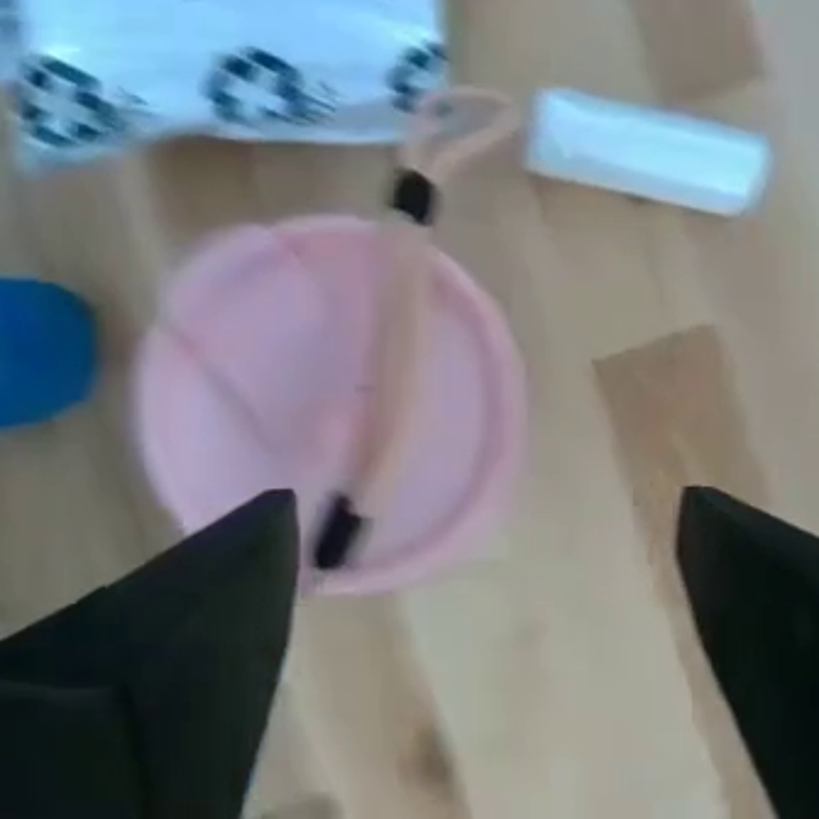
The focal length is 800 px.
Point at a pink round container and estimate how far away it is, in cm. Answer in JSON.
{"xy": [333, 402], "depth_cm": 18.5}
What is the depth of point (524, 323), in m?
0.27
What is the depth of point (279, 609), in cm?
9.6
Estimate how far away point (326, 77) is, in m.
0.20
